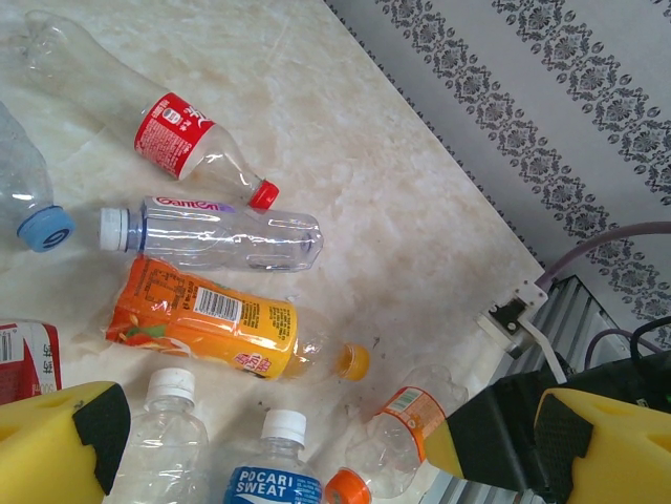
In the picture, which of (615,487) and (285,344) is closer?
(615,487)

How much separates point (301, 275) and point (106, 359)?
0.188 meters

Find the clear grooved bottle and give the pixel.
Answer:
(220,230)

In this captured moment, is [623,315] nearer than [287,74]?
No

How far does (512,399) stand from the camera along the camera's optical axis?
0.837 ft

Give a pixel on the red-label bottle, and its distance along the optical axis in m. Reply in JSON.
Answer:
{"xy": [173, 131], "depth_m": 0.342}

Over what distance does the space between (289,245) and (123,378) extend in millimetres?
170

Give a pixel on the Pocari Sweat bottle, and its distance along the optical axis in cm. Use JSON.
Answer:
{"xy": [274, 478], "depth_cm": 25.2}

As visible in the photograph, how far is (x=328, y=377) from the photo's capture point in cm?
35.7

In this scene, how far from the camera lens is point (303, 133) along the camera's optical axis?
1.701ft

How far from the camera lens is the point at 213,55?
19.71 inches

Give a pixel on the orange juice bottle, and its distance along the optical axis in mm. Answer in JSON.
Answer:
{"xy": [206, 327], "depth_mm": 277}

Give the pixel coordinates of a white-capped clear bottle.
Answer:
(169, 441)

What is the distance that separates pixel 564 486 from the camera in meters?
0.084

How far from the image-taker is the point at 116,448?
0.090 meters

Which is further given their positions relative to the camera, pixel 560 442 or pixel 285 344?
pixel 285 344

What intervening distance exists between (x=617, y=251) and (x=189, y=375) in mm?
691

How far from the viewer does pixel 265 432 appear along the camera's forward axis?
0.288 m

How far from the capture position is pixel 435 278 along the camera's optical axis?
520 millimetres

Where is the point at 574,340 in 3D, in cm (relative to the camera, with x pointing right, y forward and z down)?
(37.4, 62.2, 13.0)

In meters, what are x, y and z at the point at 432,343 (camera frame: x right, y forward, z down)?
(0.117, 0.463, 0.099)

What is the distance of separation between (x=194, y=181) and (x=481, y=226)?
1.467 ft
